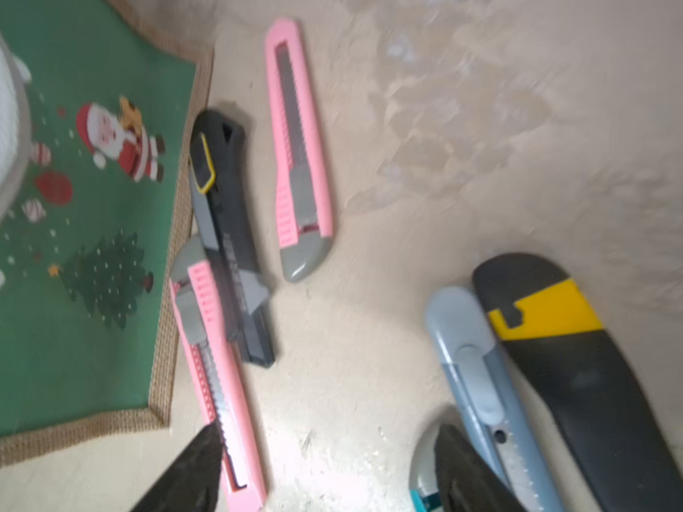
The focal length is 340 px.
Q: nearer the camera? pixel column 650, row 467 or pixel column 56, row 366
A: Measured from the camera, the closer of pixel column 650, row 467 and pixel column 56, row 366 is pixel column 650, row 467.
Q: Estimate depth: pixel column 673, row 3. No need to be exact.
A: Seen from the camera, pixel column 673, row 3 lies at a depth of 0.17 m.
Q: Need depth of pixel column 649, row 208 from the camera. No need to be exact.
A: The image puts pixel column 649, row 208 at a depth of 0.16 m.
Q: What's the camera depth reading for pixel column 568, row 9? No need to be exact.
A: Pixel column 568, row 9 sits 0.18 m from the camera.
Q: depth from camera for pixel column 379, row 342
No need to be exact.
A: The z-distance from the camera to pixel column 379, row 342 is 0.19 m.
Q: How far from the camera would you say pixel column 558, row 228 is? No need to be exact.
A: In this image, the depth of pixel column 558, row 228 is roughly 0.17 m.
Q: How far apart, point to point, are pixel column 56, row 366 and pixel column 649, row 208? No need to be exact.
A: The straight-line distance between pixel column 56, row 366 and pixel column 649, row 208 is 0.30 m.
